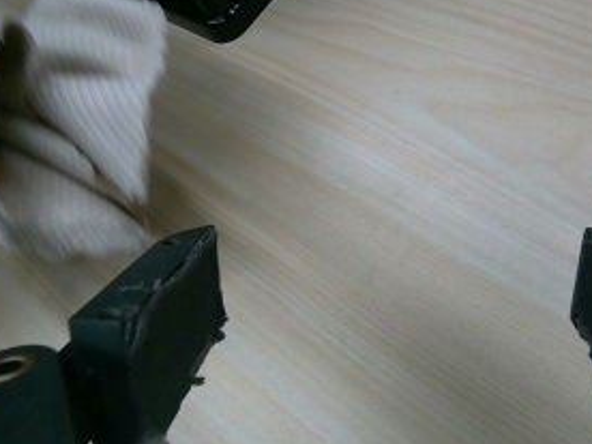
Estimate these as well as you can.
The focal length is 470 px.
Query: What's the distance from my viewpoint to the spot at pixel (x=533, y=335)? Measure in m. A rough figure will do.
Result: 0.15 meters
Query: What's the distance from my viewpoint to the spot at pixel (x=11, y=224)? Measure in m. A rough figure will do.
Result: 0.15 meters
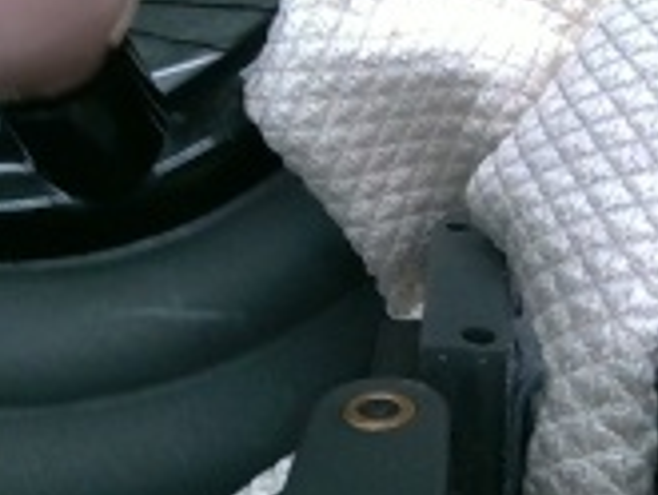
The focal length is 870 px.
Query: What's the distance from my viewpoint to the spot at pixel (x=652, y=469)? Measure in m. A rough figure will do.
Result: 0.08 meters
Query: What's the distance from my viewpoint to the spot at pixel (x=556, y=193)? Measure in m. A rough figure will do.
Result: 0.09 meters
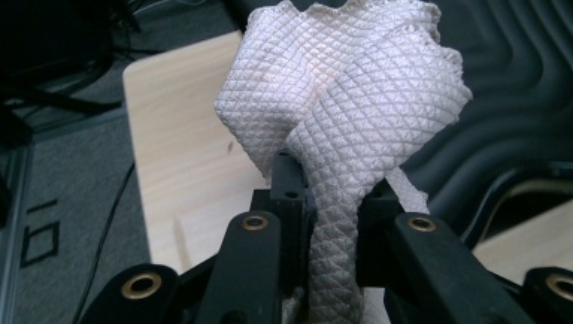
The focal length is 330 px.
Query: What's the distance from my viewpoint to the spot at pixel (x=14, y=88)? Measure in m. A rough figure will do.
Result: 1.12 meters
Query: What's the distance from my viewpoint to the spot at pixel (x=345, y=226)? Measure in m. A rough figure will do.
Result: 0.08 meters
